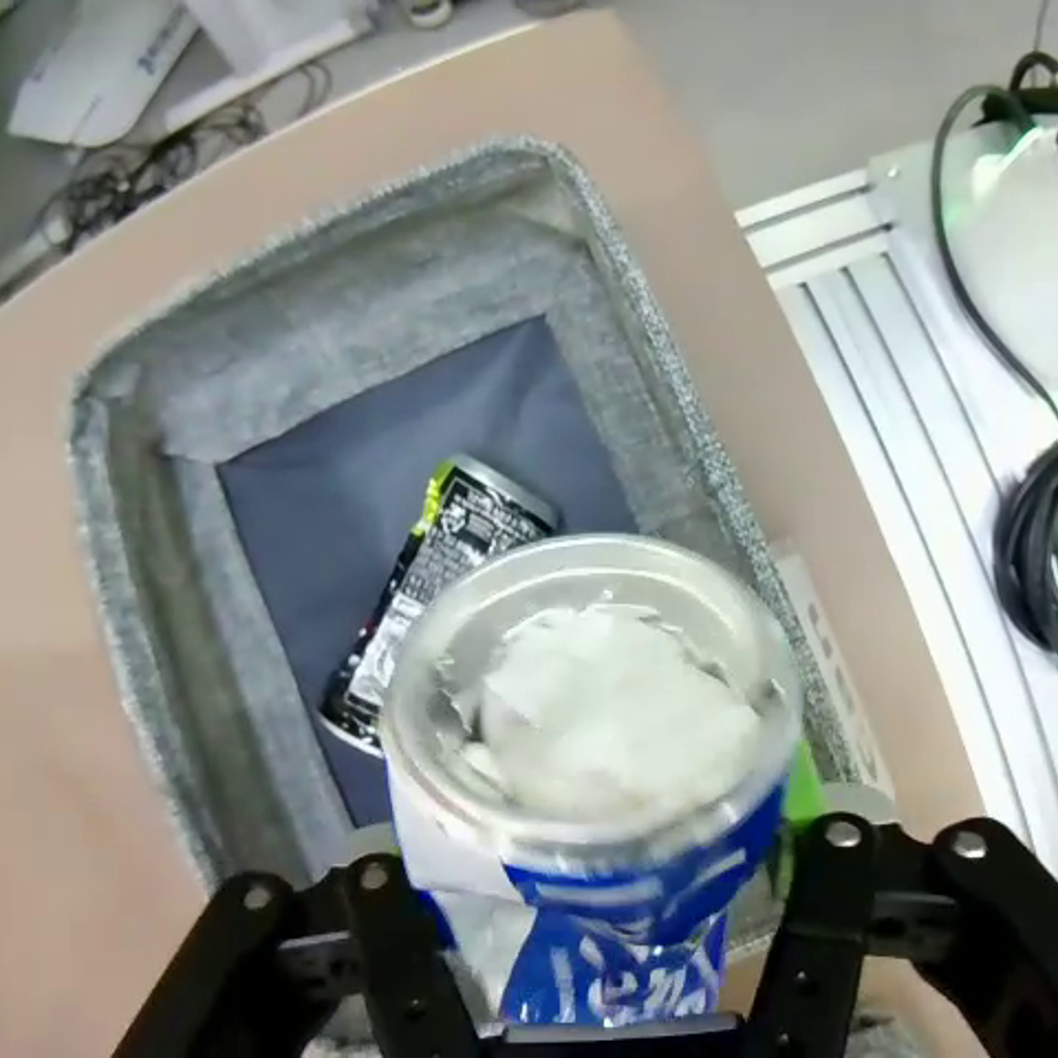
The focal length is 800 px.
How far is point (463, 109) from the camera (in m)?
0.34
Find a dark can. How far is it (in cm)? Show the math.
Position in the image: (481, 516)
Opposite edges: (324, 720), (511, 480)
Apparent span = √((511 - 324)² + (720 - 480)²) = 304 px
Real span ≈ 11.1 cm
Depth = focal length × real span / apparent span = 800 × 11.1 / 304 = 29.2 cm
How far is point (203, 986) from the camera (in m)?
0.08
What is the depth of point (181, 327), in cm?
27.8
